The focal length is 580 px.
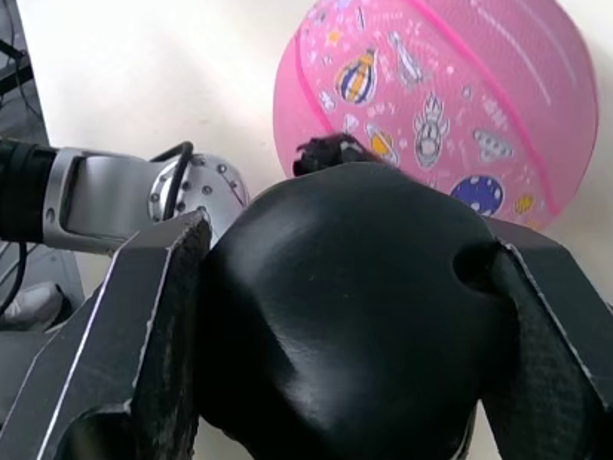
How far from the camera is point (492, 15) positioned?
0.26m

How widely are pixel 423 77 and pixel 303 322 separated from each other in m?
0.21

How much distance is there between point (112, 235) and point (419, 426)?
0.937ft

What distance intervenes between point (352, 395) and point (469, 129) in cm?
21.3

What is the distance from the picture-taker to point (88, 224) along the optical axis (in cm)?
32.4

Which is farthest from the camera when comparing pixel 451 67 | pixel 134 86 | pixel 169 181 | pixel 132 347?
pixel 134 86

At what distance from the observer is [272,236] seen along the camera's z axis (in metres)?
0.08

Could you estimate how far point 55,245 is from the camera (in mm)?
332

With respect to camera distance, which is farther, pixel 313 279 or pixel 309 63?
pixel 309 63

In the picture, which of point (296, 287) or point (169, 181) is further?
point (169, 181)

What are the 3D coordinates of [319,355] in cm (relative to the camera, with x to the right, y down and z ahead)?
(0.2, 1.5, 7.2)

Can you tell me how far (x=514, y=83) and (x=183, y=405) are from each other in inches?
9.13

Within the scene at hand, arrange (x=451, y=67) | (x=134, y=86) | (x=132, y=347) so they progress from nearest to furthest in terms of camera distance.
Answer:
(x=132, y=347)
(x=451, y=67)
(x=134, y=86)

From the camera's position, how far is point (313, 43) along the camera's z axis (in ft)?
0.95

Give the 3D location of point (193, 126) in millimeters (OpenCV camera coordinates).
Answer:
(-98, -89, 495)

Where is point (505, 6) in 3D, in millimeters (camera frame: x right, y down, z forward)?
(92, -103, 267)

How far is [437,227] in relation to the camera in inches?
3.24

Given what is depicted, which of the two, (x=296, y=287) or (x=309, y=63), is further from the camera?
(x=309, y=63)

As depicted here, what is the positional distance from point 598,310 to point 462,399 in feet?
0.06

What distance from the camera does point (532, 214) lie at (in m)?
0.29

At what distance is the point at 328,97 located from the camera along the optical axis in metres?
0.28

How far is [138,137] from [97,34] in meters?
0.18

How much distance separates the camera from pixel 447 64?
0.26 m
